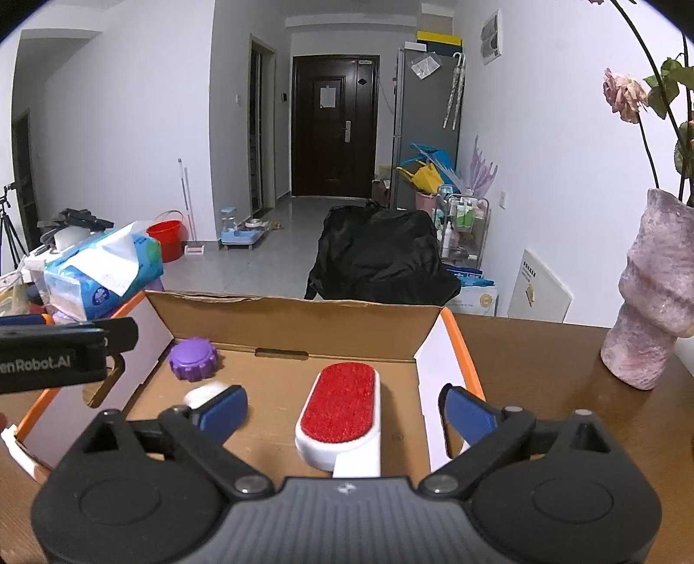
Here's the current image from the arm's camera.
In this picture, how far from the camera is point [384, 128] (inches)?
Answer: 151.7
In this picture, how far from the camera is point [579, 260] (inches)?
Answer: 32.1
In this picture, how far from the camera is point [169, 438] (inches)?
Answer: 2.8
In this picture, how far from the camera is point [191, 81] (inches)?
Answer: 71.7
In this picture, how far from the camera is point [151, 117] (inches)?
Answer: 76.9
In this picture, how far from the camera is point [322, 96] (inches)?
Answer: 144.2
